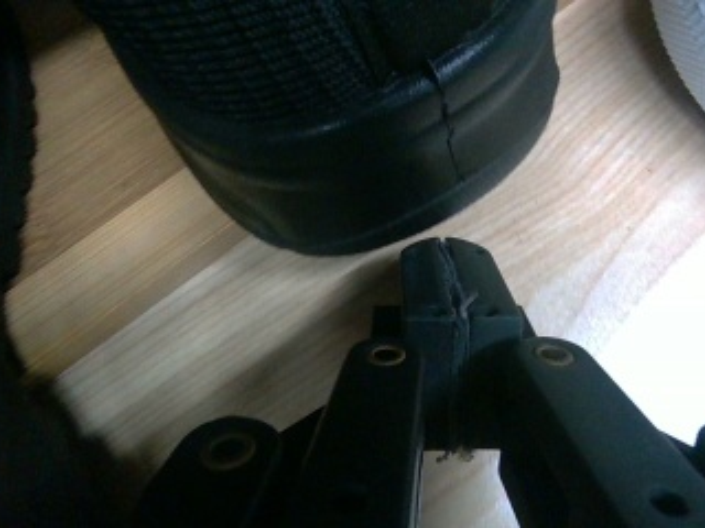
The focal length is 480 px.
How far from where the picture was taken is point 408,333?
0.253 feet

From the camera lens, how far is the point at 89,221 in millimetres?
127

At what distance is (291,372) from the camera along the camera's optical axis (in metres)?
0.114

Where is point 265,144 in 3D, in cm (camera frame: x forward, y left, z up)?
(7.6, 1.3, 1.9)

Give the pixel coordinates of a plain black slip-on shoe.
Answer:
(349, 133)

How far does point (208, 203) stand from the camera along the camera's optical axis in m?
0.120

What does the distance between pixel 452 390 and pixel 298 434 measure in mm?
27

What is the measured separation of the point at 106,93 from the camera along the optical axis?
0.136 meters

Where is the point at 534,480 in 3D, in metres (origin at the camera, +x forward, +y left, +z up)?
(0.067, -0.026, -0.032)

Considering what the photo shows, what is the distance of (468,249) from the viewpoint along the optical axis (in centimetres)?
9.2

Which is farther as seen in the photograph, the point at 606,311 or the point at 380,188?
the point at 606,311

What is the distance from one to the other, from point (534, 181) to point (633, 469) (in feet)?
0.269

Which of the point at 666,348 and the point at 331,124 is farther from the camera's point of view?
the point at 666,348

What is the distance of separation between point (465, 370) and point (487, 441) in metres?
0.014

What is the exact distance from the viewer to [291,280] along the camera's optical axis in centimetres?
12.0

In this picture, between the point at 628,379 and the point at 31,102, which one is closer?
the point at 628,379

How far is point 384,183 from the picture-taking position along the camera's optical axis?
8.5cm

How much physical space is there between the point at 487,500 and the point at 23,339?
0.371ft
